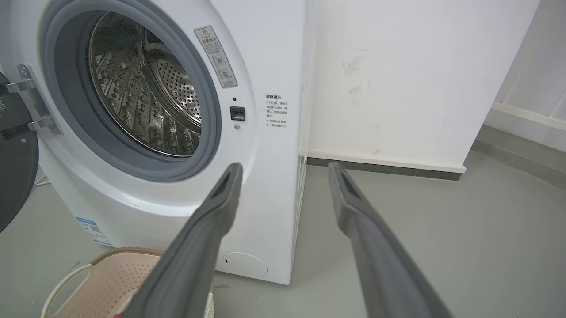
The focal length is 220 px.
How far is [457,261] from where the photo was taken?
0.631 m

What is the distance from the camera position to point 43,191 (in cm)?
88.3

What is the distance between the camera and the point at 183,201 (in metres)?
0.479

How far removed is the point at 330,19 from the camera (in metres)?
0.727

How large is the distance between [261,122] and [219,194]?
23.8 centimetres

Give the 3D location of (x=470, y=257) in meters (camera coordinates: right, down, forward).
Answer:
(0.579, 0.308, 0.640)

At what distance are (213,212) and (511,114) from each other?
1585 millimetres

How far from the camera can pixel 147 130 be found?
59.2 cm

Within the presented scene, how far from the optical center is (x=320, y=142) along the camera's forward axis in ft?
3.268

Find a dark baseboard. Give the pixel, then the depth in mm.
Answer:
(380, 167), 991 mm

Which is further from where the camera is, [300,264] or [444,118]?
[444,118]

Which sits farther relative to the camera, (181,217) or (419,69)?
(419,69)

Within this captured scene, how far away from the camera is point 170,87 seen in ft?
2.393

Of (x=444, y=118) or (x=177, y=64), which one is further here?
(x=444, y=118)

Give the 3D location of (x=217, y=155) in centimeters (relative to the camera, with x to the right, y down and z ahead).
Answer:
(-11.8, -0.3, 39.6)

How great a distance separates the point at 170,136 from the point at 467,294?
92.4cm

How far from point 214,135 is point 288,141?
13.2 centimetres

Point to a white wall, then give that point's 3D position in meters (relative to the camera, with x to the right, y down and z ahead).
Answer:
[389,79], at (0.394, -0.285, 0.791)

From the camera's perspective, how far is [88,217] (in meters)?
0.566
